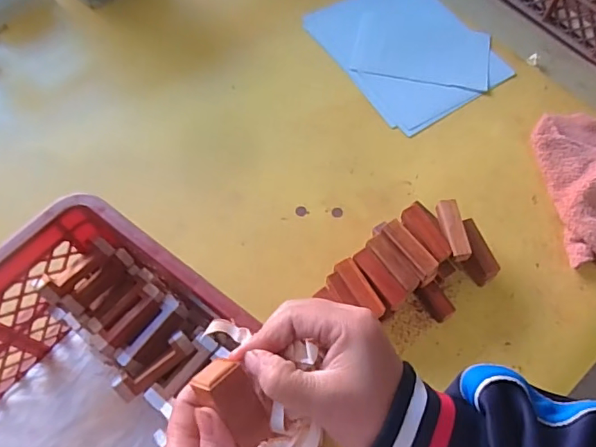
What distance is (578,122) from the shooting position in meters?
0.715

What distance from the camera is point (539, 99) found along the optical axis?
0.753 meters

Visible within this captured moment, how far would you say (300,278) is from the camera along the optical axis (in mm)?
633

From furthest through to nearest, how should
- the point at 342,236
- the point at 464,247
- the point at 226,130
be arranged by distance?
the point at 226,130, the point at 342,236, the point at 464,247

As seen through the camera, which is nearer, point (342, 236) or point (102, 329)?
point (102, 329)

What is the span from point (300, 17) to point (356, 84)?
0.590 feet

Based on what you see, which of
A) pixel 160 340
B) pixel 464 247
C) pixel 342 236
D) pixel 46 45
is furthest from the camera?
pixel 46 45

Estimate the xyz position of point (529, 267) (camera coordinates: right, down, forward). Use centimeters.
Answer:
(30.6, 5.8, 62.5)

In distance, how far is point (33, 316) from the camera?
0.536m

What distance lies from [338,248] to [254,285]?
120mm

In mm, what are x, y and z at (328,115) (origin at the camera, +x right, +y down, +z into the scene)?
(48, -166, 751)

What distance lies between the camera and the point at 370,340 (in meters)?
0.259

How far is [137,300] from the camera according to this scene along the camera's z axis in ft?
1.668

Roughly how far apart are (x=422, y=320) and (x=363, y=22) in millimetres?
524

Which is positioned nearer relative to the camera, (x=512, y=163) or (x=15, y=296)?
(x=15, y=296)

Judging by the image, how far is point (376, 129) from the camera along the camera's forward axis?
73.7 cm

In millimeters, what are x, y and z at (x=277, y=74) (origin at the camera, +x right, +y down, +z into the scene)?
(-31, -239, 788)

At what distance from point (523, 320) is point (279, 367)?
0.448 meters

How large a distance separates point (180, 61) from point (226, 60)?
75 mm

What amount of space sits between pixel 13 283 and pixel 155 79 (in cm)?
42.2

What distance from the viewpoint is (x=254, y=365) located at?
0.881 feet

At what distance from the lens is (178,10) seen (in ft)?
2.823

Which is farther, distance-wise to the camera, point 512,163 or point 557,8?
point 557,8
